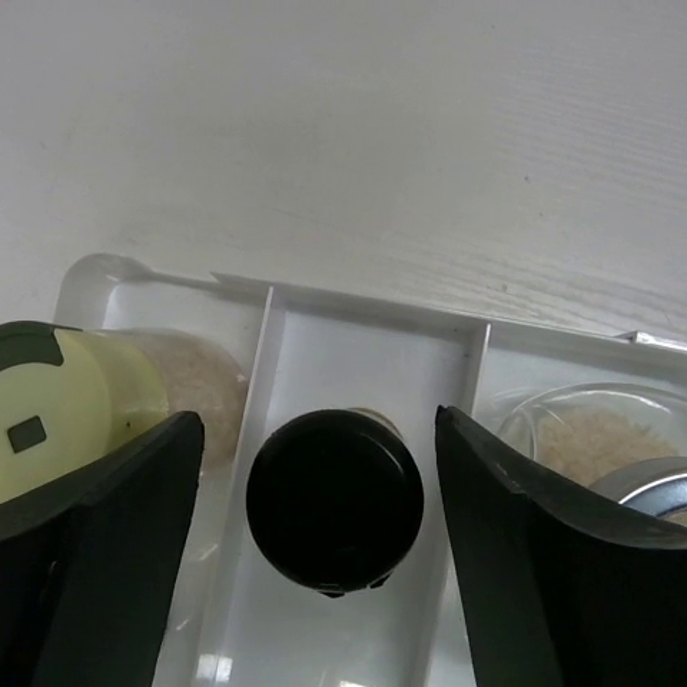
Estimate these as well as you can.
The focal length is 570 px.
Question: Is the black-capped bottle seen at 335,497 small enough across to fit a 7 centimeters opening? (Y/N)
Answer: Y

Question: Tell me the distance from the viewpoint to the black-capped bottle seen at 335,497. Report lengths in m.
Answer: Roughly 0.12 meters.

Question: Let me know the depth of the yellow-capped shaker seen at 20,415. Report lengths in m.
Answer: Depth: 0.13 meters.

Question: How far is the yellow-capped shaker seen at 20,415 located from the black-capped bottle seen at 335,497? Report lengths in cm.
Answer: Around 8 centimeters, point to point.

